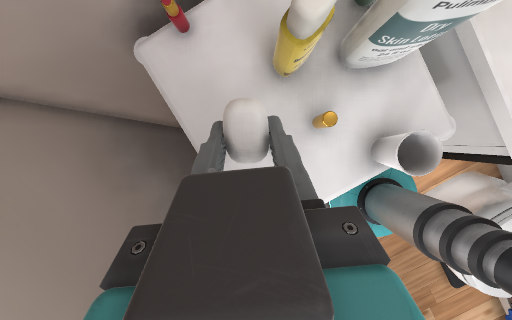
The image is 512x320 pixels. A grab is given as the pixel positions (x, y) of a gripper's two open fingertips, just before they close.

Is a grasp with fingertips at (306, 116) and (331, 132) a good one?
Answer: Yes

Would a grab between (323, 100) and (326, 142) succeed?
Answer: Yes

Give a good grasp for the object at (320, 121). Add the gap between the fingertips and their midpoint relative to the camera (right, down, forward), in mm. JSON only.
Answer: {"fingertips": [[317, 107], [324, 136]], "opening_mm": 41, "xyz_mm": [91, -54, 256]}

